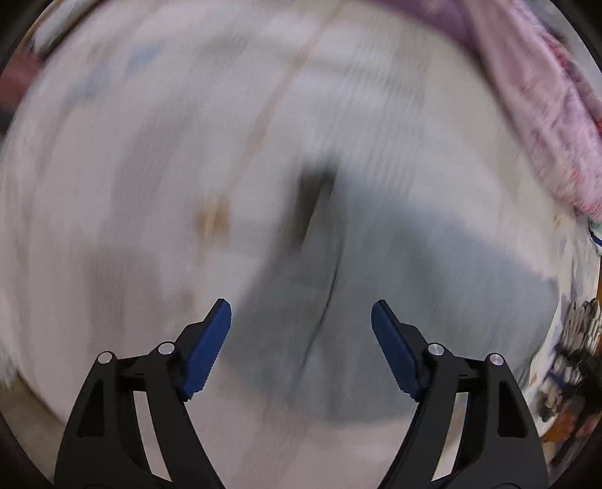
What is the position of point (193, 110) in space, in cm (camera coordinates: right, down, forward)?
(-12.4, -15.4, 20.7)

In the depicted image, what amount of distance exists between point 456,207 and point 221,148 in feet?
0.862

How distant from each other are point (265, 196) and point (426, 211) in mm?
163

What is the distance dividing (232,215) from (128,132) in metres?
0.190

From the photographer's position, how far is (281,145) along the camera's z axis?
209 mm

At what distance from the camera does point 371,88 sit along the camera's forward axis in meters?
0.226

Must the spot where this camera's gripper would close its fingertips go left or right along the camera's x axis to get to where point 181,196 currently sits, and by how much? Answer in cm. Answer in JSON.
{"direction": "left", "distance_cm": 11.7}

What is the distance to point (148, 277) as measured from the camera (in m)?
0.187

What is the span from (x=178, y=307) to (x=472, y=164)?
377 mm

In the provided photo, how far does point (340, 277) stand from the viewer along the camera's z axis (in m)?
0.199

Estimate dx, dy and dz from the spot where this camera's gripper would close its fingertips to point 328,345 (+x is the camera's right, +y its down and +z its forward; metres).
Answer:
(0.024, 0.056, 0.063)

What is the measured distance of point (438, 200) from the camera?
0.216 m

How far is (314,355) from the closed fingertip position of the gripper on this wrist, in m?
0.091

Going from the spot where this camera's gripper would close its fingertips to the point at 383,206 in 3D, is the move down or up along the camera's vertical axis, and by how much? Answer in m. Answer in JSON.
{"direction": "up", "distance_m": 0.072}

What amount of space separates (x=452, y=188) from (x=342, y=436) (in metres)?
0.311

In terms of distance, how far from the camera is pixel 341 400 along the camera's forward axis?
0.190 m

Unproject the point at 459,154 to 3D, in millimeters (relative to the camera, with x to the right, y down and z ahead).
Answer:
(201, -116, 227)

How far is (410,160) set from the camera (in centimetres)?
21.9

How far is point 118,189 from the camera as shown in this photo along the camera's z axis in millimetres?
193

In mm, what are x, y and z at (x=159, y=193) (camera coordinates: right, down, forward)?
(-146, -52, 196)

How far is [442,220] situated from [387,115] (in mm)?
134

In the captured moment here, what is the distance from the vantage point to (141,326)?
18.1cm
